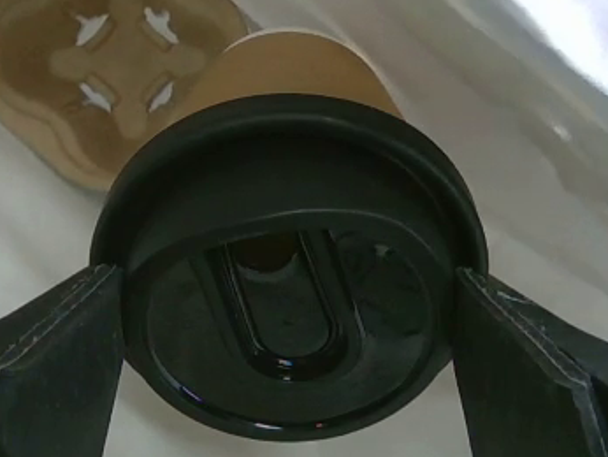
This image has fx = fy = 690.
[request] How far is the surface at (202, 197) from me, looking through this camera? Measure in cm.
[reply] 12.9
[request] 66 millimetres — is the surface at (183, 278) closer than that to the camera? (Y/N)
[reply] N
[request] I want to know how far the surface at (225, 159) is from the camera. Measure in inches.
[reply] 5.2
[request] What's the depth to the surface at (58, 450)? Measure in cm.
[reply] 10.8
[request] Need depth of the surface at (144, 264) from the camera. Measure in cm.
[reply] 13.2
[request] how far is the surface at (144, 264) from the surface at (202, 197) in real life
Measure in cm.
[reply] 1.7
